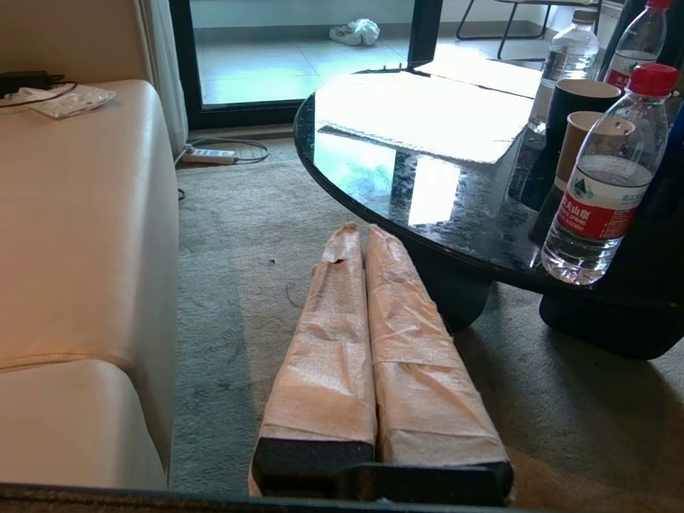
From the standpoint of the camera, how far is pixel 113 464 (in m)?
0.35

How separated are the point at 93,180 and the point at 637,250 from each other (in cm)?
72.0

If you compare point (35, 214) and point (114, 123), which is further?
point (114, 123)

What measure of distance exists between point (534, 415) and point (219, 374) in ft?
2.05

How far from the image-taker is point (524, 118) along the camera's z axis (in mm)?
905

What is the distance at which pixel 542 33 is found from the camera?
389.6 cm

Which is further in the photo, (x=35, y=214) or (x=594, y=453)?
(x=594, y=453)

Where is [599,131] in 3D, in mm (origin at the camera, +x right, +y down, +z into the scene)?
(231, -112, 435)

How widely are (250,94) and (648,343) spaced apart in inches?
67.92

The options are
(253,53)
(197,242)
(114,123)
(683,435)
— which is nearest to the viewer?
(114,123)

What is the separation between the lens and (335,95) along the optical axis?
3.177ft

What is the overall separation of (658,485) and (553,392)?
0.707 ft

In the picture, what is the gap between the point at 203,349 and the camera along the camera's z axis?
3.287 feet

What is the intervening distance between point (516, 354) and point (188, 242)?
904mm

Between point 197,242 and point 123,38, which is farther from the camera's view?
point 197,242

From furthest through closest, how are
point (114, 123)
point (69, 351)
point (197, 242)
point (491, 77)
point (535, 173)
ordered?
point (197, 242) > point (491, 77) > point (114, 123) > point (535, 173) > point (69, 351)

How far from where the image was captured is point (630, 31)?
0.79 m

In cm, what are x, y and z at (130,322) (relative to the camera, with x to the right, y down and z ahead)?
(-22.4, 7.0, 48.2)

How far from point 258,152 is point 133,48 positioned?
0.85 metres

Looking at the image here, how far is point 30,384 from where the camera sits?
0.39 metres

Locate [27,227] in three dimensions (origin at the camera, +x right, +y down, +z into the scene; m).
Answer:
(-0.388, -0.036, 0.554)

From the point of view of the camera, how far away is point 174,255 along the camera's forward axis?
2.788 feet

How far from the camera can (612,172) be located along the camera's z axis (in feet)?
1.42
